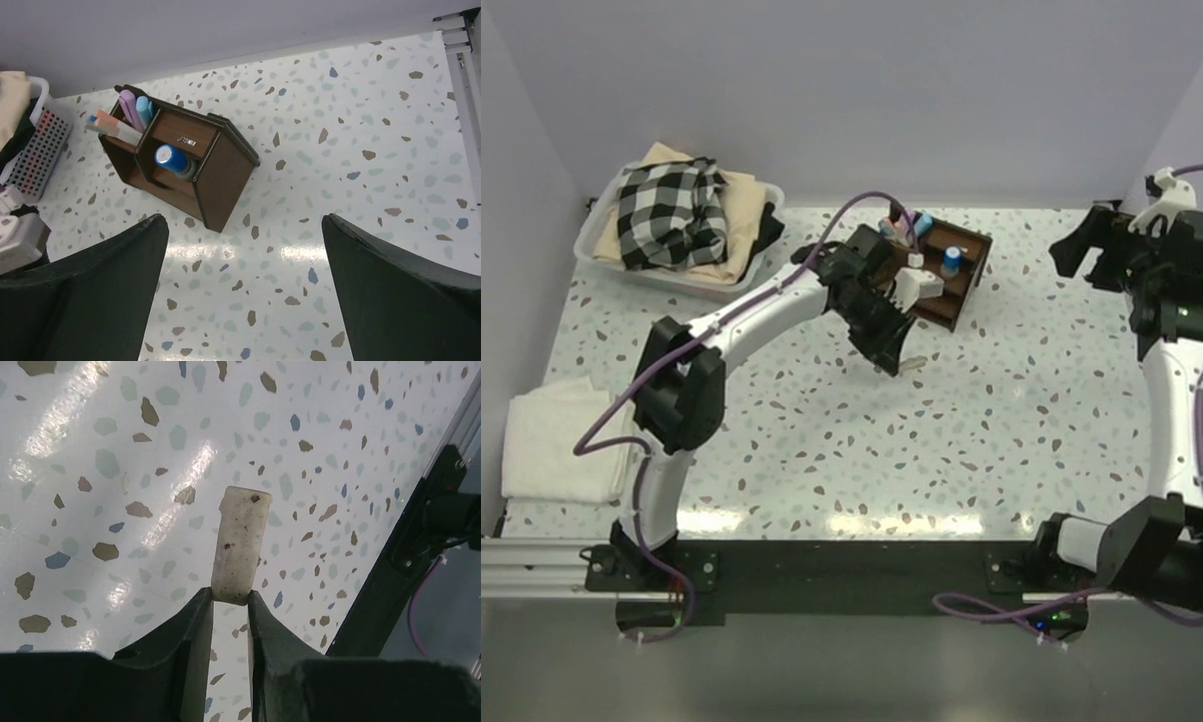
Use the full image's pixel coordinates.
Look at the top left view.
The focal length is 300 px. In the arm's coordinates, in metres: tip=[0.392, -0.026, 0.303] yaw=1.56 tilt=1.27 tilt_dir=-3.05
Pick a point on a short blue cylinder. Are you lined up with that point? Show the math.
Short blue cylinder: at (174, 159)
Spot straight below the gripper: (311, 272)
Gap right in the image ≈ -0.134 m
Gap up in the image ≈ 0.120 m
Image right, in the arm's axes = (cos(yaw), sin(yaw)) = (cos(1.56), sin(1.56)) = (0.011, 1.000)
Image up, in the arm's axes = (-sin(yaw), cos(yaw)) = (-1.000, 0.011)
Move = gap right · image right + gap up · image up = -0.134 · (0.011, 1.000) + 0.120 · (-1.000, 0.011) = (-0.121, -0.133) m
Target = tip + move = (0.392, -0.026) + (-0.121, -0.133) = (0.271, -0.159) m
Distance to move = √((-0.121)² + (-0.133)²) = 0.180 m
Lined up (within 0.02 m)? 0.180 ≥ 0.02, so no
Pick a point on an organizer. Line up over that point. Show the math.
Organizer: at (219, 176)
Spot straight below the gripper: (311, 272)
Gap right in the image ≈ -0.101 m
Gap up in the image ≈ 0.117 m
Image right, in the arm's axes = (cos(yaw), sin(yaw)) = (cos(1.56), sin(1.56)) = (0.011, 1.000)
Image up, in the arm's axes = (-sin(yaw), cos(yaw)) = (-1.000, 0.011)
Move = gap right · image right + gap up · image up = -0.101 · (0.011, 1.000) + 0.117 · (-1.000, 0.011) = (-0.118, -0.100) m
Target = tip + move = (0.392, -0.026) + (-0.118, -0.100) = (0.274, -0.126) m
Distance to move = √((-0.118)² + (-0.100)²) = 0.155 m
Lined up to begin with (within 0.02 m)? 0.155 ≥ 0.02, so no
